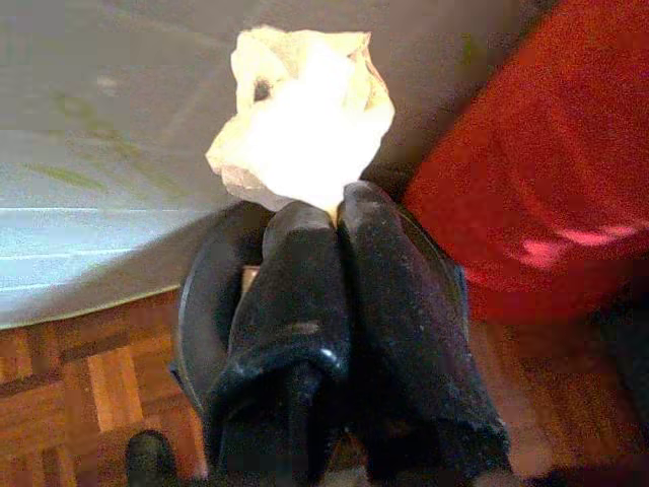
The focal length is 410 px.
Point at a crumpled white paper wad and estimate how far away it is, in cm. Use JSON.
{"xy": [301, 118], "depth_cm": 9.2}
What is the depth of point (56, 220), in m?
0.332
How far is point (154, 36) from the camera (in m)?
0.182
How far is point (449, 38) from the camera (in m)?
0.257
